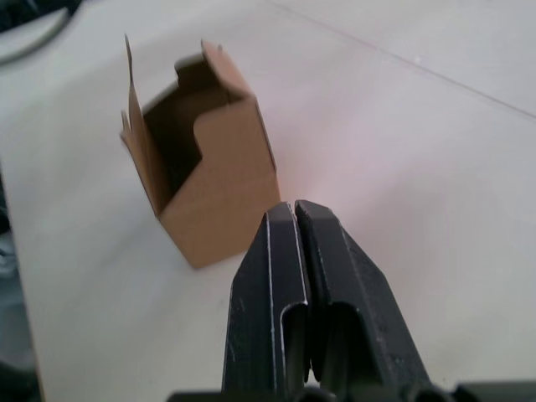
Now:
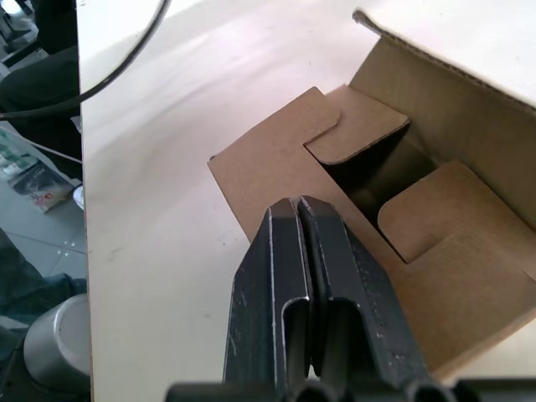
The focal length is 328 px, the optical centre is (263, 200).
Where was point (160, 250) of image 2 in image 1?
[83, 235]
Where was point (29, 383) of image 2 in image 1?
out of view
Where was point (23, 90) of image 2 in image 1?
out of view
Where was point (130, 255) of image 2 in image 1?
[58, 243]
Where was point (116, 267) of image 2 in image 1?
[48, 253]
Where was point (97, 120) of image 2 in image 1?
[20, 153]
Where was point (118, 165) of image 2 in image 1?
[43, 184]
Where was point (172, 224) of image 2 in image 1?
[91, 217]
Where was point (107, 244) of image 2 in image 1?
[38, 239]
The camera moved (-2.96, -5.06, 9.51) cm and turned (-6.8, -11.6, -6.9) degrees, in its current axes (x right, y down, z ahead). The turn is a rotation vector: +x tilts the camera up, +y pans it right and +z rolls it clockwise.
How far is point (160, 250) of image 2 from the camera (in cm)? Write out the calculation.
Match in image 1: (83, 235)
Lens distortion: small
Corrected for the turn = (83, 235) rotated by (6.8, 11.6, 6.9) degrees = (162, 178)
Parallax in y = 178 - 250 = -72 px
Pixels from centre = 178 - 200 = -22 px
Depth = (focal length · move down - pixels from centre · move ahead) / parallax = (328 · (-5.06) - (-22) · 9.51) / (-72) = (-1659.68 - (-209.22)) / (-72) = -1450.46 / (-72) = 20.1 cm
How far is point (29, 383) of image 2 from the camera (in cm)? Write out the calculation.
Match in image 1: out of view, so can't triangulate
Estimated depth ≈ 28.9 cm
